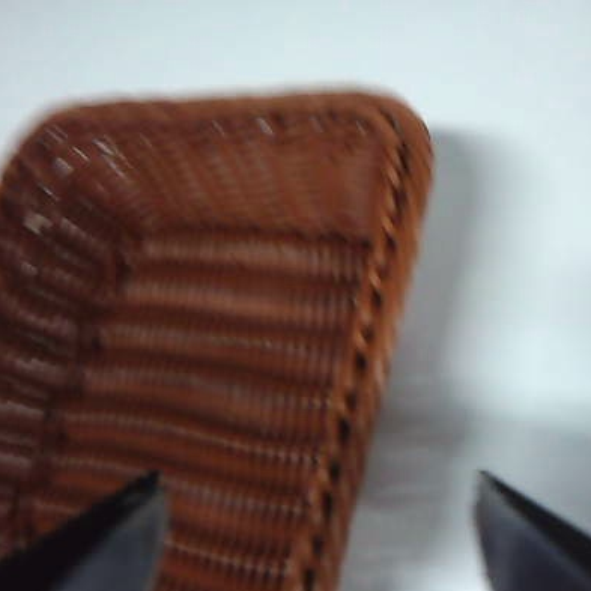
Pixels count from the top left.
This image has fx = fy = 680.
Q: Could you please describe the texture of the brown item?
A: It has a ribbed, woven wicker-like texture with a braided rim.
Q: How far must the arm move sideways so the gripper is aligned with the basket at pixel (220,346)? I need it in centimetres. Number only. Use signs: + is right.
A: -4.4
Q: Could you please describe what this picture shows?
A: The picture is a slightly blurry close view of an empty brown woven basket on a white surface, with the dark tips of a gripper at the bottom.
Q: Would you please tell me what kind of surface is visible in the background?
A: It is a plain white surface with some soft grey shadows.
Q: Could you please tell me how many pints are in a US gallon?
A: Eight pints
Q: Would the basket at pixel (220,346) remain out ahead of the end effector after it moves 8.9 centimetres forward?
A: Yes.
